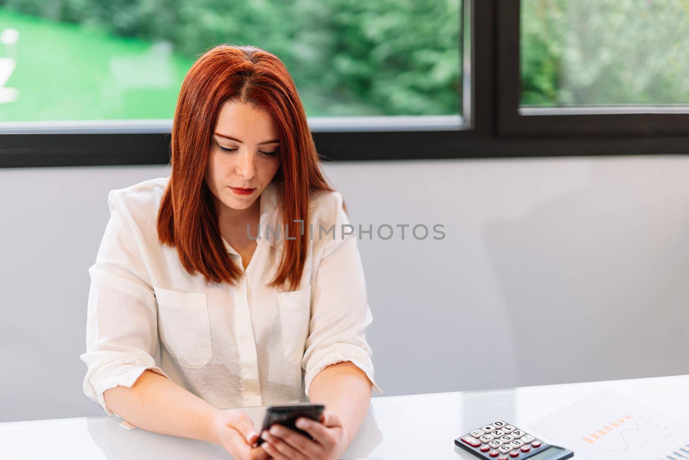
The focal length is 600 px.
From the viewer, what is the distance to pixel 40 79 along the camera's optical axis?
1.80m

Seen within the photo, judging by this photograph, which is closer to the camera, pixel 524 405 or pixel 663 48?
pixel 524 405

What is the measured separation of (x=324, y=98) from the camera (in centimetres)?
207

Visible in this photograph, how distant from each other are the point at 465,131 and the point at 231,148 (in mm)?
967

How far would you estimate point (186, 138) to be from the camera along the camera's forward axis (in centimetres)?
115

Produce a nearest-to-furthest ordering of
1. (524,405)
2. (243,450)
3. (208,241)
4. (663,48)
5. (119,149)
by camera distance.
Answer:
(243,450) → (524,405) → (208,241) → (119,149) → (663,48)

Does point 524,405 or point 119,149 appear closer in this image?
point 524,405

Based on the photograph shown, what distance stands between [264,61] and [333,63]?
1.02 m

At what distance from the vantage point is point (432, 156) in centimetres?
187

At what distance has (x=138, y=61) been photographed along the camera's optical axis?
1.88 metres

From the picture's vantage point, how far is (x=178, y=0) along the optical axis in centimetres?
190

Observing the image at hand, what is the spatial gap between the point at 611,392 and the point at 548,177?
1005 mm

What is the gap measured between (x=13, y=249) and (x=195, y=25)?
0.87 metres

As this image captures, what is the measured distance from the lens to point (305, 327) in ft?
4.12

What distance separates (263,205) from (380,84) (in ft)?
3.34

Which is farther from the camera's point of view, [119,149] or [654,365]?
[654,365]

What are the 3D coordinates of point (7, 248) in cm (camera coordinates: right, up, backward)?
(-95, -5, -171)

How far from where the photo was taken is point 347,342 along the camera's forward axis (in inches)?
46.3

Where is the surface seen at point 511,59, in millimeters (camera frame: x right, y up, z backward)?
(524, 532, -1885)

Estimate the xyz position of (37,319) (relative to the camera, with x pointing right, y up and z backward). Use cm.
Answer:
(-89, -26, -175)

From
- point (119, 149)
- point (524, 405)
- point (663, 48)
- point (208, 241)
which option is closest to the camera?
point (524, 405)

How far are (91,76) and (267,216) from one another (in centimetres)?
94

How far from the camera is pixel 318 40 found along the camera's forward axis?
81.7 inches
